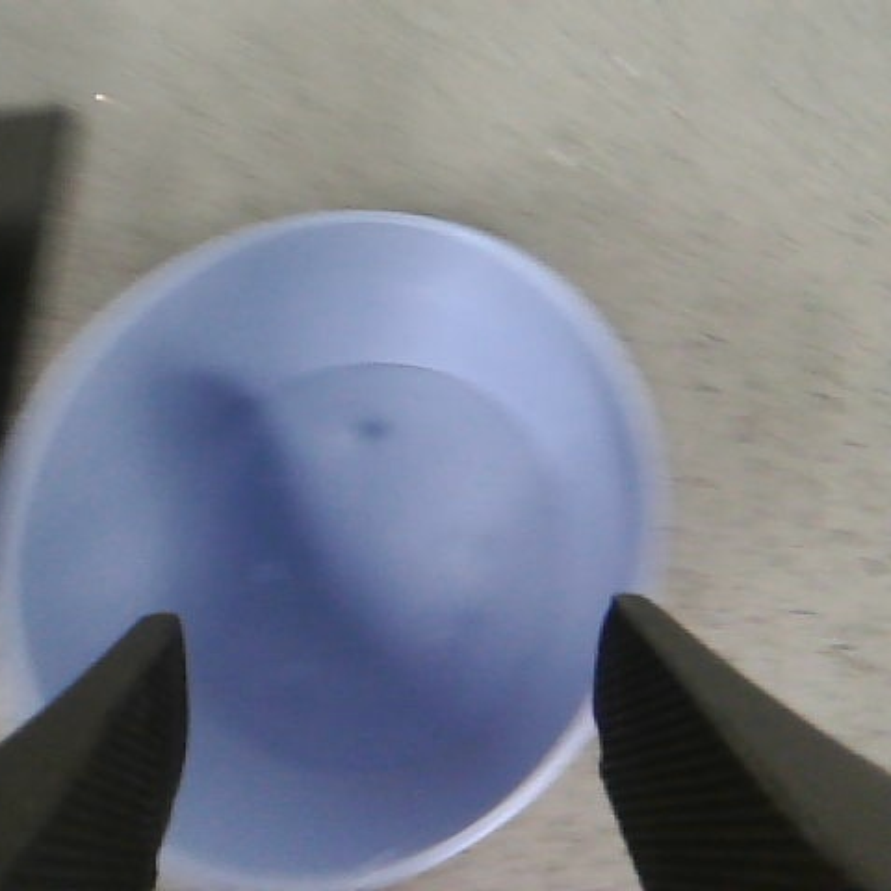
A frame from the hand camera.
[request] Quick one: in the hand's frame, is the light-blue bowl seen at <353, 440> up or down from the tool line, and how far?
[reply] 0.026 m down
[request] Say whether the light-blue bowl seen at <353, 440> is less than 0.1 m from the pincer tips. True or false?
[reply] false
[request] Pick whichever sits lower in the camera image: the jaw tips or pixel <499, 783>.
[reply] pixel <499, 783>
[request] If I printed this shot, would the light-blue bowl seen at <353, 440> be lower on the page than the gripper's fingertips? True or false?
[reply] false
